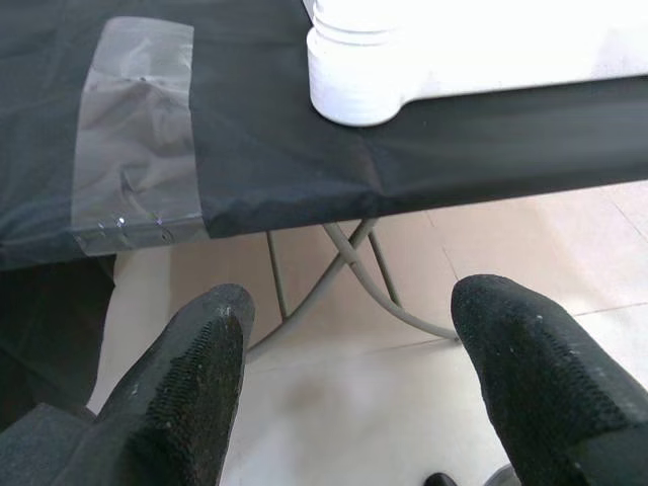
Q1. need distance the spot at (363, 359) to the spot at (614, 225)
In m, please. Number only.
A1. 0.764

Q2. From where this photo was taken, how far away is the spot at (559, 423)? In m, please. Number only.
A2. 0.062

Q3. Who is nearer to the camera, the spot at (363, 359) or the spot at (153, 243)?
A3. spot at (153, 243)

Q4. Can you tell me which is farther away, the spot at (640, 244) or the spot at (559, 115)?
A4. spot at (640, 244)

Q5. Need to know if the spot at (614, 225) is further from the camera than the spot at (5, 168).
A5. Yes

Q6. Report the point-to-point distance between the spot at (153, 243) and the spot at (559, 423). In m, please. Number only.
A6. 0.200

